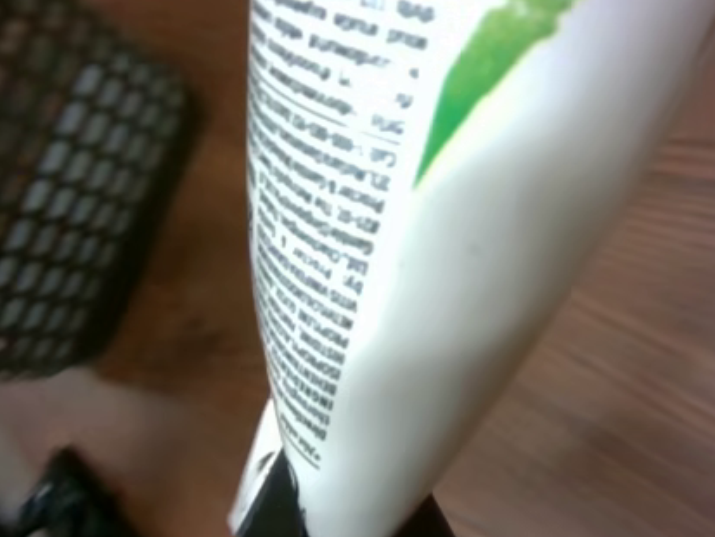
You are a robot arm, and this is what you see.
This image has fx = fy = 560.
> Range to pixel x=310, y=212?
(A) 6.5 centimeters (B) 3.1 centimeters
A
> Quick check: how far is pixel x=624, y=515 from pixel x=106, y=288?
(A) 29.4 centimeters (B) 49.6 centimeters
B
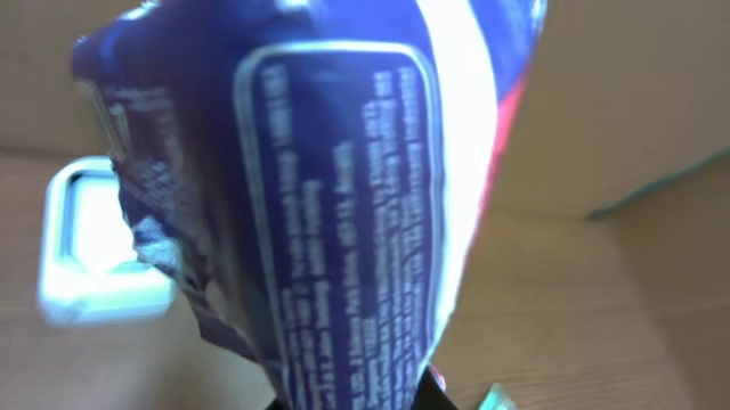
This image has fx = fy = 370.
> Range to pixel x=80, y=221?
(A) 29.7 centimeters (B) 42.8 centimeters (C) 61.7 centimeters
A
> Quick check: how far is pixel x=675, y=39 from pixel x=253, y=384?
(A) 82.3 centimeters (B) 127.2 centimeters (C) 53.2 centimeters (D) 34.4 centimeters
C
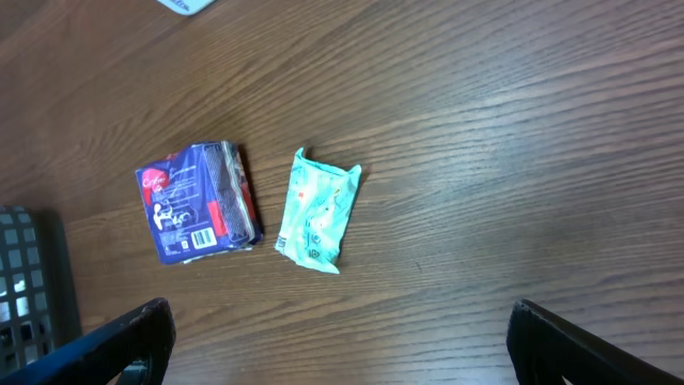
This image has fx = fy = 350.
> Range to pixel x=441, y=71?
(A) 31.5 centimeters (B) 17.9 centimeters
A
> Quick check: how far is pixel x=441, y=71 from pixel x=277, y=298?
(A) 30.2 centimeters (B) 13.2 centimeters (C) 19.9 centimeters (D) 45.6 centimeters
A
